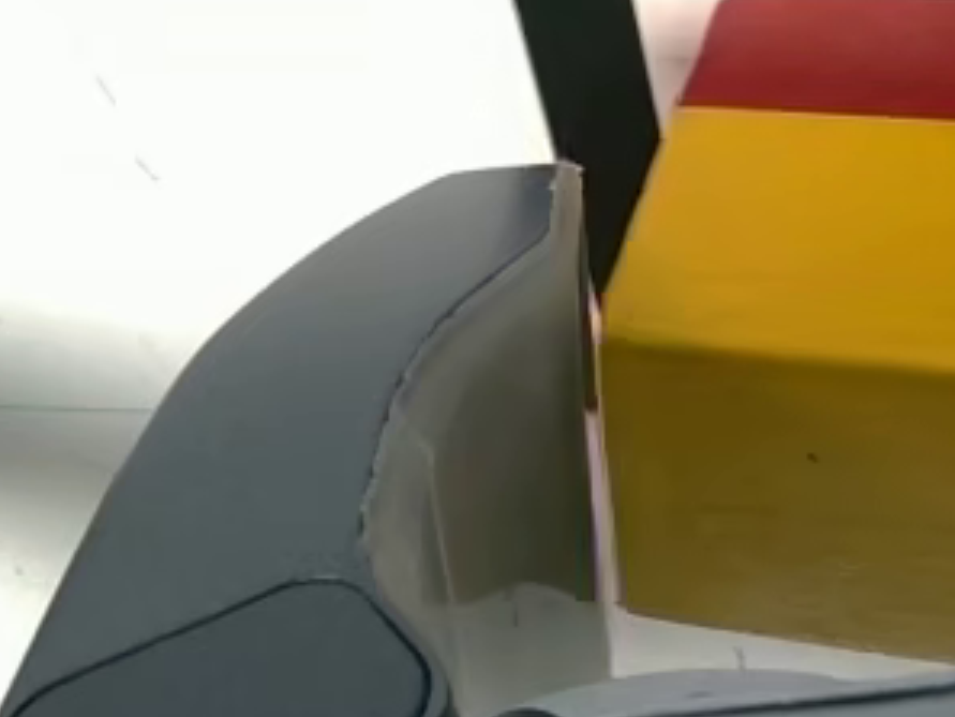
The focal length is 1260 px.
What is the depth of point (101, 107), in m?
0.218
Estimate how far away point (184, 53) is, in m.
0.206
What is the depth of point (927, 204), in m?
0.121
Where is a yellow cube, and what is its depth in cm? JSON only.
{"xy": [837, 307], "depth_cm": 11.1}
